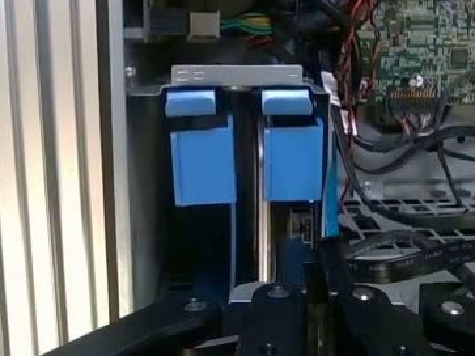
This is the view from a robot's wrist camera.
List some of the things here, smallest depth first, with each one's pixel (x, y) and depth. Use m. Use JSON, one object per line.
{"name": "multicolored wire bundle", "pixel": [255, 24], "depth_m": 0.247}
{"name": "black cable", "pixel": [384, 144], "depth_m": 0.318}

